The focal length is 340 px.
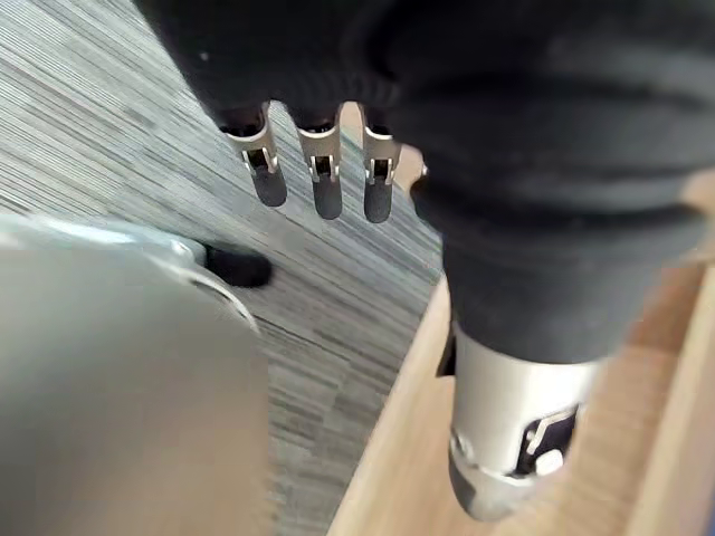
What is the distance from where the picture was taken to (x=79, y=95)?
49.2 centimetres

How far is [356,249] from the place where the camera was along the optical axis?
68.9 cm

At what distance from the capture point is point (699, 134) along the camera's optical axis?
0.035 metres

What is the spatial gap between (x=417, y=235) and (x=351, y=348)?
286mm

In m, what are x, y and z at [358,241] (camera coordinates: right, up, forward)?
(-0.019, 0.075, 0.688)

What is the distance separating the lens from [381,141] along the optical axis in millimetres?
122

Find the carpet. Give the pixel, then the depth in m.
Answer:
(134, 145), 0.522 m

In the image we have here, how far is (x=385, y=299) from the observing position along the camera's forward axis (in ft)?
2.369

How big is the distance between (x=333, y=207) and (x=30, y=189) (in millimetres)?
535

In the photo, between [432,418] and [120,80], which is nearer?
[120,80]

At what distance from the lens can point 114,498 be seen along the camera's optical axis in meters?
0.095

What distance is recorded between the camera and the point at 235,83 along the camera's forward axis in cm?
6.5

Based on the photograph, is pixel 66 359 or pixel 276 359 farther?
pixel 276 359

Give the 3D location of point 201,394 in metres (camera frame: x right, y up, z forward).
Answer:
(-0.063, -0.044, 0.129)

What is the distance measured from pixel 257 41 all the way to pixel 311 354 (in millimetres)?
638

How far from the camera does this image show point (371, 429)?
2.362 ft

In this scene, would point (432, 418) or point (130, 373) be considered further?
point (432, 418)

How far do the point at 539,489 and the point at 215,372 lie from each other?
0.120 m
